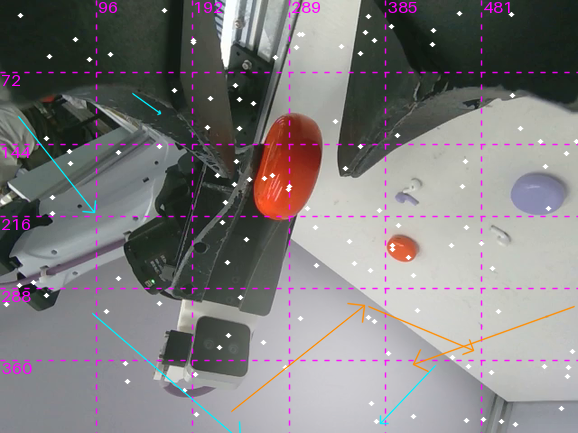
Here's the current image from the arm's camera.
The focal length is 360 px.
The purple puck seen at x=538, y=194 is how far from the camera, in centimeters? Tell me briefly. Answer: It's about 38.0 centimeters away.
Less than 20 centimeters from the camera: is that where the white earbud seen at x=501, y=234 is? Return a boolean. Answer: False
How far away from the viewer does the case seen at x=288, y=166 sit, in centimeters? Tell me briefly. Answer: It's 14.4 centimeters away.
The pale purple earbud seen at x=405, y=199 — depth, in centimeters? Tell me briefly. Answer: Looks like 51.3 centimeters.
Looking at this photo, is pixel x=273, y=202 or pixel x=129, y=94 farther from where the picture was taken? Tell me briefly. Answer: That would be pixel x=273, y=202.
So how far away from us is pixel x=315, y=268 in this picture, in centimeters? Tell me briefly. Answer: 80.6 centimeters or so.
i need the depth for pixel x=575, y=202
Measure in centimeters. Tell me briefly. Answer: Depth: 38.0 centimeters.
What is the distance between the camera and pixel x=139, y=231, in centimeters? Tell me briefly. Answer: Maybe 32.2 centimeters.
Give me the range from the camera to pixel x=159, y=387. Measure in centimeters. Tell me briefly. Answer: The depth is 62.7 centimeters.
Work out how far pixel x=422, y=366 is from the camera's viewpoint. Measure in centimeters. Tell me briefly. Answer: It's about 76.1 centimeters away.
